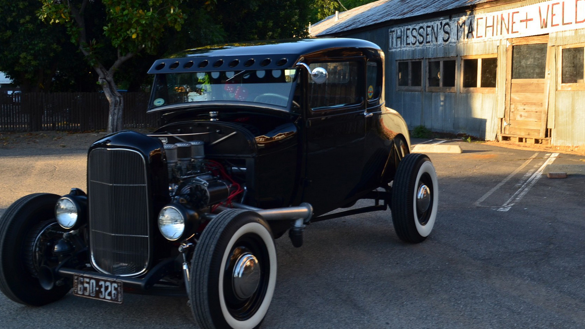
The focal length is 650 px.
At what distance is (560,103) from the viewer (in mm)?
14520

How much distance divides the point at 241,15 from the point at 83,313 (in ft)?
53.9

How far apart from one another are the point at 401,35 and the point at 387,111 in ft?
47.4

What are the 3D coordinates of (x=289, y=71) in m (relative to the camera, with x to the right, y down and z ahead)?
(-0.02, -0.79, 5.55)

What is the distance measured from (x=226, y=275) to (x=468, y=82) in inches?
582

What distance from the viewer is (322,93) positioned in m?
5.83

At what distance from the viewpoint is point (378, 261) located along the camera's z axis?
608 cm

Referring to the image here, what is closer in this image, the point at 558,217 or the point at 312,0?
the point at 558,217

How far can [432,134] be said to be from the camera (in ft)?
62.0

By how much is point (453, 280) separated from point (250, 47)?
105 inches

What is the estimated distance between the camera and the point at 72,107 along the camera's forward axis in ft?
67.9

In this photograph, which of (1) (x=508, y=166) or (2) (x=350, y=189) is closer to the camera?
(2) (x=350, y=189)

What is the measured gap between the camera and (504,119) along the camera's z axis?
1613 centimetres

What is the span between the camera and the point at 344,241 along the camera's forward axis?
6938 mm

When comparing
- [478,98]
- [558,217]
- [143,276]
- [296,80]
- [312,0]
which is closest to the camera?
[143,276]

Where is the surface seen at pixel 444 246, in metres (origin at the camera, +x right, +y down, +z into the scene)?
(1.55, 0.84, 6.60)

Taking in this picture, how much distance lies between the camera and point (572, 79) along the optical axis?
1428 centimetres

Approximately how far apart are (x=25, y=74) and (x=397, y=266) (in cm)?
1712

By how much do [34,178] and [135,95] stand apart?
1018 cm

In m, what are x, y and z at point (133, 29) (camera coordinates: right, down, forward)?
(-3.79, -3.23, 15.75)

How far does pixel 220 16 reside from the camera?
20085mm

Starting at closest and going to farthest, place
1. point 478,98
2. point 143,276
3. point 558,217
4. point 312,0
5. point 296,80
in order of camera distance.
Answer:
point 143,276 < point 296,80 < point 558,217 < point 478,98 < point 312,0
